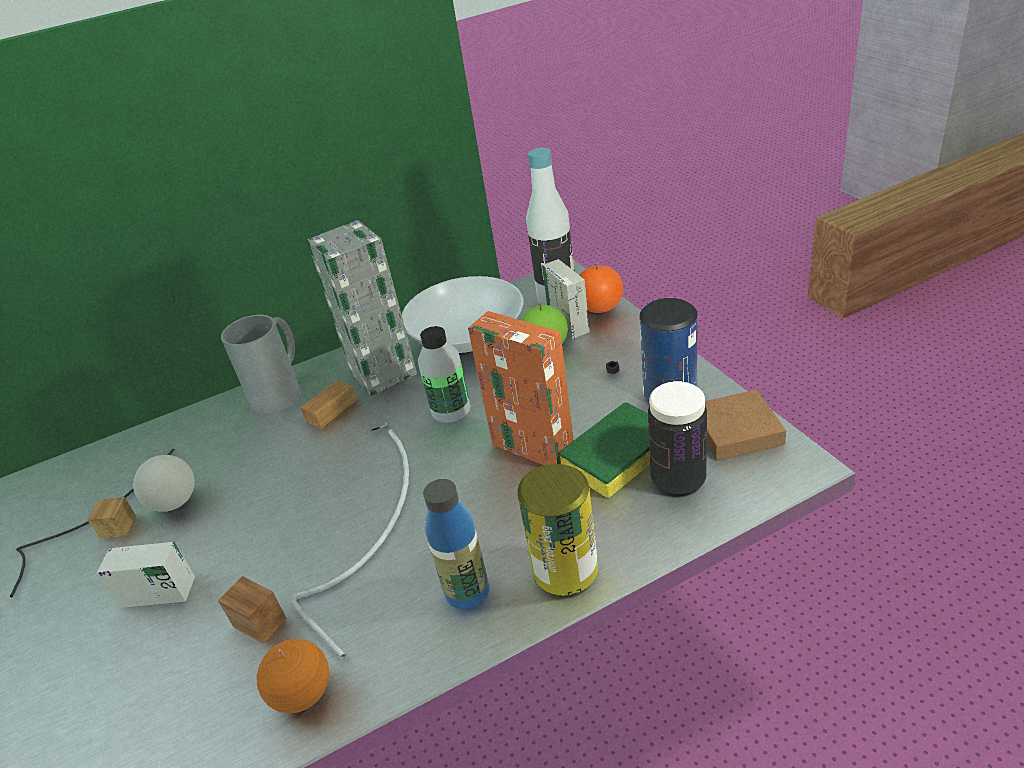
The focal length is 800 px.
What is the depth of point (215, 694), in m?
0.752
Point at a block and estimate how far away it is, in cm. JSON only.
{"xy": [112, 517], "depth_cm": 91.7}
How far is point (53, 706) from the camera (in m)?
0.766
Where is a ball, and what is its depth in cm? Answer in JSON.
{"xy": [163, 483], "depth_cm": 91.9}
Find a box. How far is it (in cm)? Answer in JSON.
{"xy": [363, 305], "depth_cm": 101.1}
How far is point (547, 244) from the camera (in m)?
1.124
